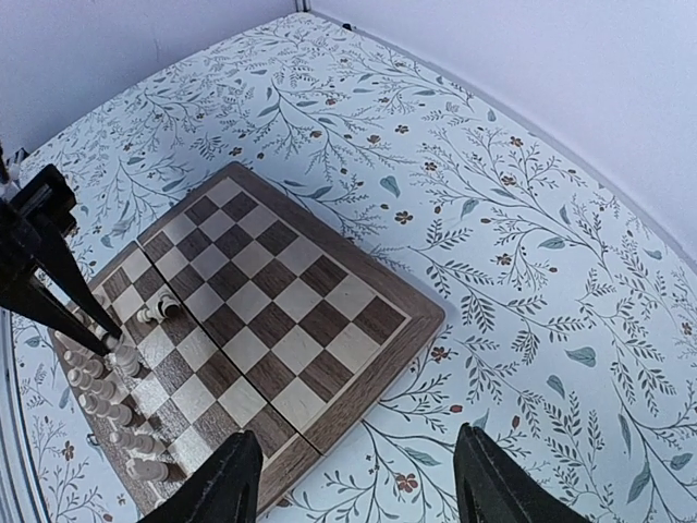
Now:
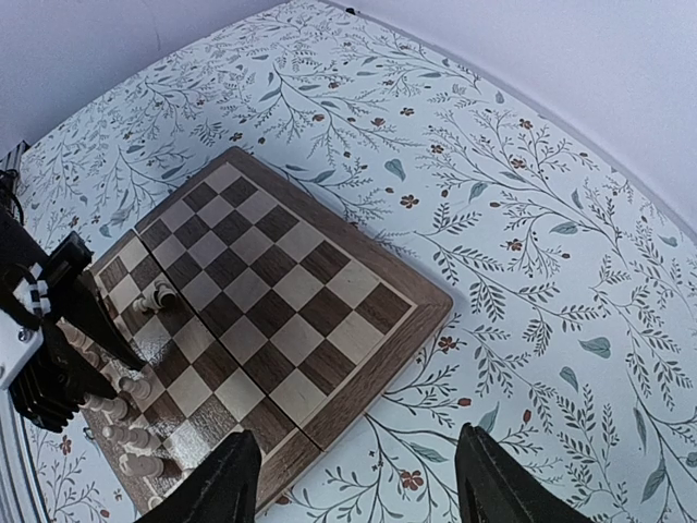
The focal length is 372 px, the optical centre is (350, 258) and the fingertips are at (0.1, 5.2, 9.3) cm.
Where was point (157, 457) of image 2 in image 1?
[161, 461]
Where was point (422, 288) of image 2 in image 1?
[415, 301]
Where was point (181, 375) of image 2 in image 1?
[185, 383]
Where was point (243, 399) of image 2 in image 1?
[246, 406]
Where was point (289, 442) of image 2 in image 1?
[290, 447]
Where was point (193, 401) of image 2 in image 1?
[197, 408]
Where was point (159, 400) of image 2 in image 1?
[163, 407]
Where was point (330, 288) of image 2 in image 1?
[328, 300]
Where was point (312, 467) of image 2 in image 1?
[311, 471]
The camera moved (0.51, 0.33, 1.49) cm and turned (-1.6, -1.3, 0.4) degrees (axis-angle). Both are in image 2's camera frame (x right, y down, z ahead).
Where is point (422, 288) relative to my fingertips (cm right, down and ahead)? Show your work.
Same point in image 1: (415, 301)
Lens distortion: small
Corrected for the turn = (415, 301) rotated by (1.6, 1.3, -0.4) degrees = (424, 290)
Shift in x = 424 - 422 = 2 px, too small to triangulate
Depth: about 27.5 cm
Right of the camera = (x - centre x) * depth / focal length = (422 - 350) * 27.5 / 372 = 5.3 cm
Down from the camera = (y - centre y) * depth / focal length = (288 - 258) * 27.5 / 372 = 2.2 cm
From the fingertips = (right, down, depth) - fingertips = (5.3, 2.2, 27.5) - (0.1, 5.2, 9.3) = (5.2, -3.0, 18.2) cm
Between the fingers? no
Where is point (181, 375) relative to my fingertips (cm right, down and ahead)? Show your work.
Same point in image 1: (185, 383)
Lens distortion: significant, but it mostly cancels in the depth
Corrected for the turn = (185, 383) rotated by (1.6, 1.3, -0.4) degrees = (197, 371)
Shift in x = 197 - 181 = 16 px
Pixels from centre = 197 - 350 = -153 px
Depth = (focal length * move right - pixels from centre * move ahead) / shift = (372 * 0.51 - (-153) * 1.49) / 16 = (189.72 - (-227.97)) / 16 = 417.69 / 16 = 26.1 cm
Right of the camera: about -13.2 cm
Down from the camera: about 9.1 cm
From the fingertips = (right, down, depth) - fingertips = (-13.2, 9.1, 26.1) - (0.1, 5.2, 9.3) = (-13.3, 3.9, 16.8) cm
Between the fingers? no
